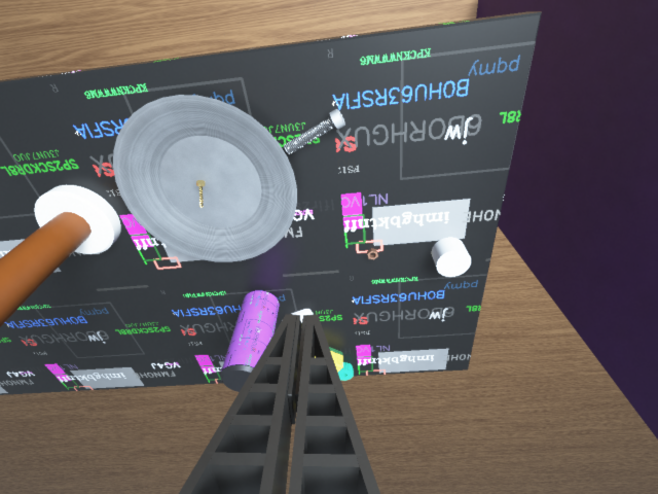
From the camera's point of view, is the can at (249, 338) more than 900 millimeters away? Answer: no
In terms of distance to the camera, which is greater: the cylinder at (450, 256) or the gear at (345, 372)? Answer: The gear, it's more distant.
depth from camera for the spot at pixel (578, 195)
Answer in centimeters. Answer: Roughly 61.5 centimeters from the viewpoint.
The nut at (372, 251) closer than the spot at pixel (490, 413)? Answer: yes
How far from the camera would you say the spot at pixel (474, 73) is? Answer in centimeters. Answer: About 32.8 centimeters from the camera.
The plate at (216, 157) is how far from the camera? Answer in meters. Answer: The depth is 0.376 meters.
